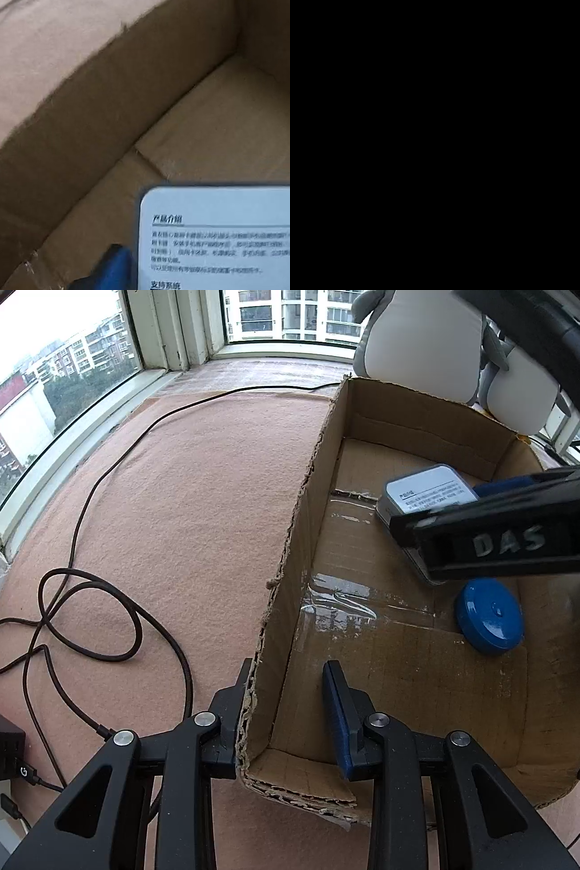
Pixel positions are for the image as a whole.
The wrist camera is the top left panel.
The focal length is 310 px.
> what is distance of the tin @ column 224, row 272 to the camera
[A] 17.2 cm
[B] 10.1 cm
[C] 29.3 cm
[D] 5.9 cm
B
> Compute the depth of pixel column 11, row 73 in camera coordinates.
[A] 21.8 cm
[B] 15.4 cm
A
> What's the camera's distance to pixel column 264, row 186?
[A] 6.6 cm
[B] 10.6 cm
B
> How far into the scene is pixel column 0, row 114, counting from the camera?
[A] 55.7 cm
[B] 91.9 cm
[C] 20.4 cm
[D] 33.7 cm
C
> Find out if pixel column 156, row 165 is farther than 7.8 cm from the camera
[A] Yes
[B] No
A
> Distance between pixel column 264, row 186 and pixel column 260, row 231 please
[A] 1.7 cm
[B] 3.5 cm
A
